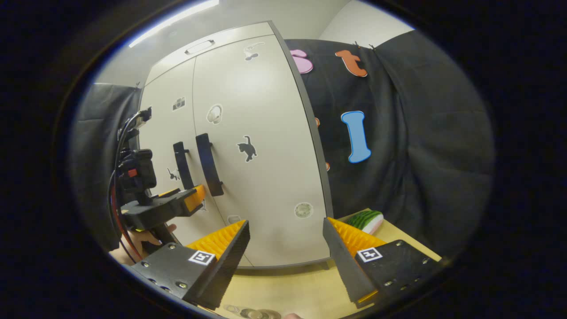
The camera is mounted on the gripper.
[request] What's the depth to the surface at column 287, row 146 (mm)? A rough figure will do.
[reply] 282 mm
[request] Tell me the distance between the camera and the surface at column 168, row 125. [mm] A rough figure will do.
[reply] 270 mm
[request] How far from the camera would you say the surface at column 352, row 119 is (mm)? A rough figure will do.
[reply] 599 mm
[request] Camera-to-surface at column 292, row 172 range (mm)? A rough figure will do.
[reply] 288 mm
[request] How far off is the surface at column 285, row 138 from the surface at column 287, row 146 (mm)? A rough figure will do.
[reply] 20 mm
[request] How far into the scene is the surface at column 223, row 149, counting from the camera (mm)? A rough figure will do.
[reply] 283 mm
